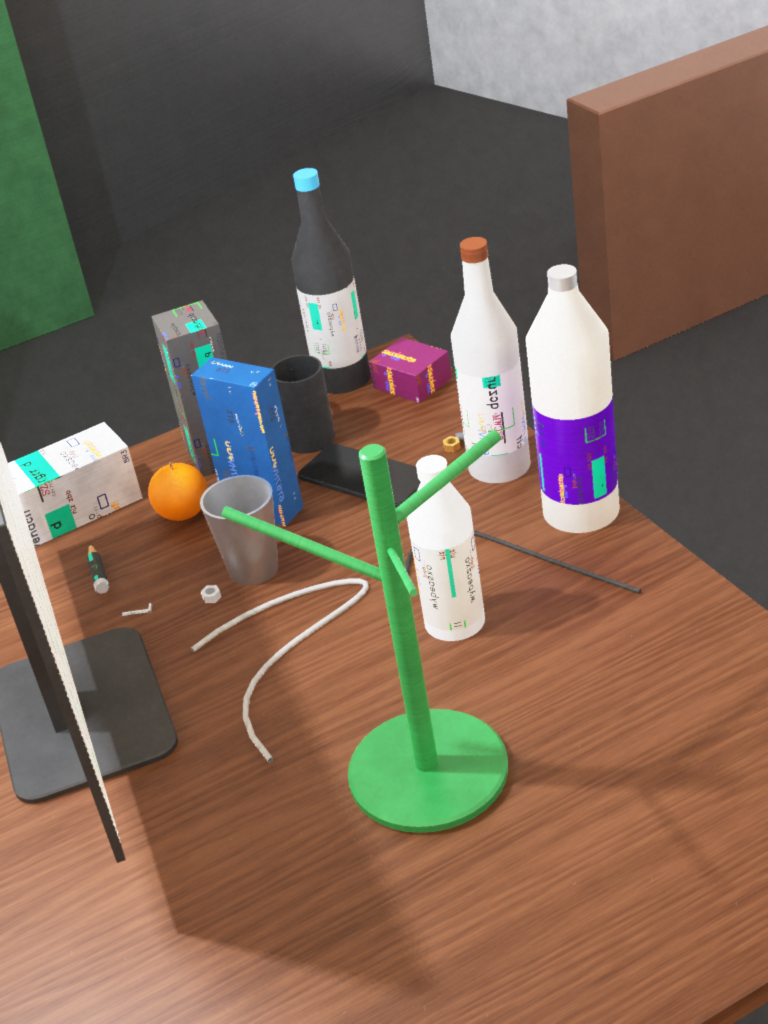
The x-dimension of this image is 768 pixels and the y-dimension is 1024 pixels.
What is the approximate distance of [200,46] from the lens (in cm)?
450.8

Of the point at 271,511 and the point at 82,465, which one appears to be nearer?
the point at 271,511

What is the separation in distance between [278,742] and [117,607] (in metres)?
0.315

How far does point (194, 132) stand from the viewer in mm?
4603

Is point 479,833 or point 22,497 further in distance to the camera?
point 22,497

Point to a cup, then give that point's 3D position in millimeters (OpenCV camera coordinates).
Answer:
[235, 540], at (-165, 32, 1724)

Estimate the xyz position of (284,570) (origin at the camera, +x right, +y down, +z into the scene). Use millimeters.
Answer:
(-114, 67, 1786)

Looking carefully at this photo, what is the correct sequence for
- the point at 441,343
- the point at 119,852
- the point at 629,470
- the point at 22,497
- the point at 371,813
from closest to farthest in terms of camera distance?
the point at 119,852, the point at 371,813, the point at 22,497, the point at 629,470, the point at 441,343

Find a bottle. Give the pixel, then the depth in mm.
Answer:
(489,372), 1772 mm

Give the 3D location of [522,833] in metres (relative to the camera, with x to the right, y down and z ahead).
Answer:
(0.127, 0.295, 1.422)

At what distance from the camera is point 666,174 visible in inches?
136.59

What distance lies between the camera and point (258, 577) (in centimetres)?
176.6

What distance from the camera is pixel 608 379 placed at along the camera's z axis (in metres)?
1.671

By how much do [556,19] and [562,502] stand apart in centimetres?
327.7

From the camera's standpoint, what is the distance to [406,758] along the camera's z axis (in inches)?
59.04

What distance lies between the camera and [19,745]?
159.7 centimetres

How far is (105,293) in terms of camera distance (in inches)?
170.03

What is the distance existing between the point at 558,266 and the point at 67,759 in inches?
28.21

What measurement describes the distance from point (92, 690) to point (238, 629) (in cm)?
17.3
